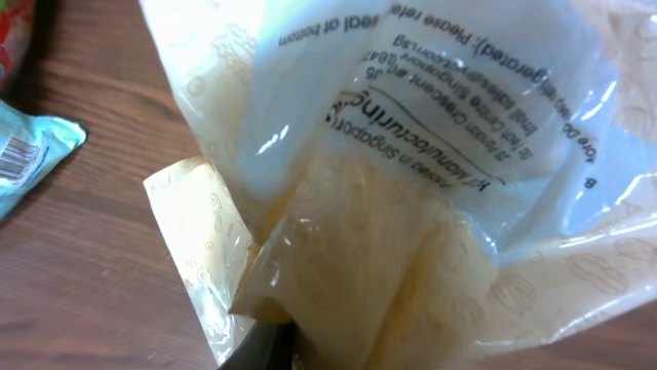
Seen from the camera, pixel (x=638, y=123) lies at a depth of 0.17 meters.
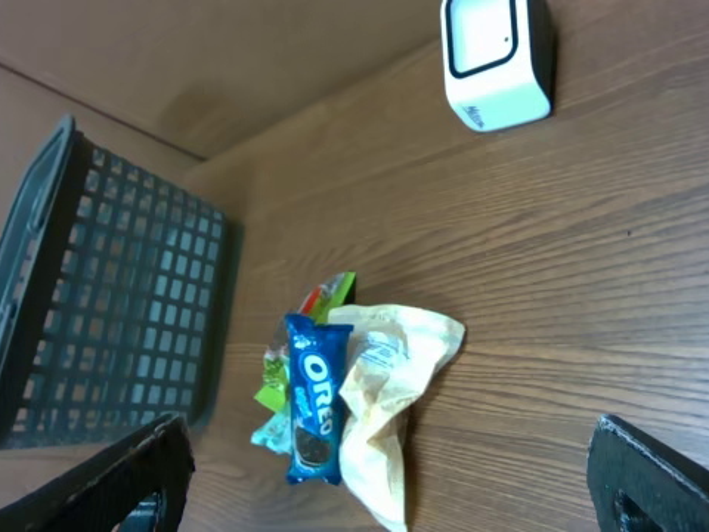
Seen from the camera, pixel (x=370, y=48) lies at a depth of 0.63 meters.
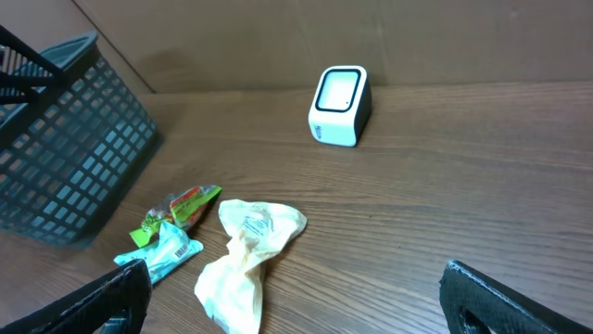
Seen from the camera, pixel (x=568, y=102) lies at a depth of 0.43 meters.
